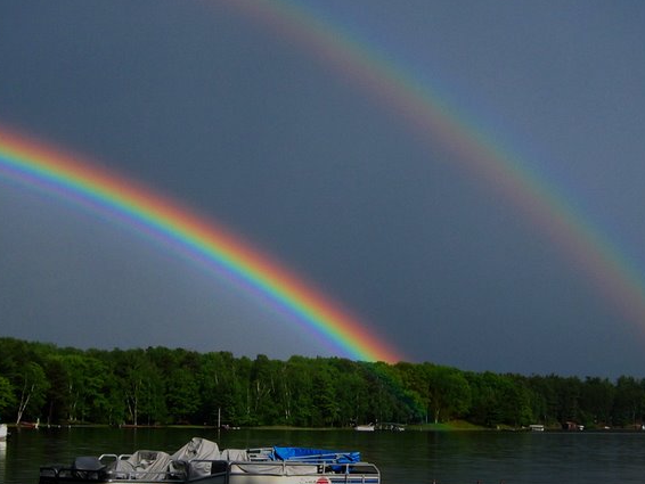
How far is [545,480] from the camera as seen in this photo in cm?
7554

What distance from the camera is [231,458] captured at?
3948 cm

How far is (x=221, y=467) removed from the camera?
120 feet

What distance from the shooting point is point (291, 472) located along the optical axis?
1468 inches

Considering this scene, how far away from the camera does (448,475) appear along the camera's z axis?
76519 millimetres

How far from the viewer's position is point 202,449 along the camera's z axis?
38.8 m

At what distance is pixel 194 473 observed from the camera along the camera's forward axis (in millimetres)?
35992

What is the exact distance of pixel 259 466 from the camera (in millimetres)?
37126

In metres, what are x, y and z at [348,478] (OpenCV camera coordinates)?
(0.89, 8.26, 37.81)

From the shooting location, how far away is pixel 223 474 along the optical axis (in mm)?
36105
